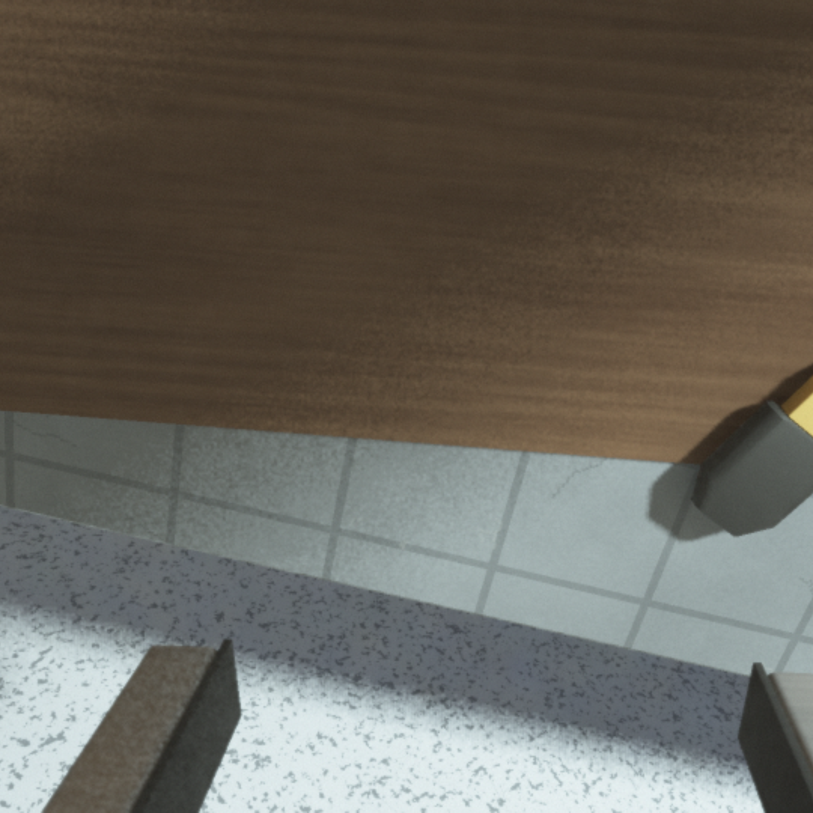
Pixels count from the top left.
Which way must you shift to be aligned with the plug: left or right? Answer: Right!
Please give the three-axis offset from the jaws to the spot at [724, 473]. (in inches) Answer: 2 in right, 0 in up and 2 in forward, relative to the hand.
how far is the spot at [782, 122] away from the gripper tips
(in inches) Answer: The fingertips are 4 in from the spot at [782, 122].
How far do the arm's fingertips sit from the spot at [109, 187]? (in inches) Answer: It measures 4 in.
What's the depth to the plug? (in inches) Answer: It's roughly 5 in from the lens.
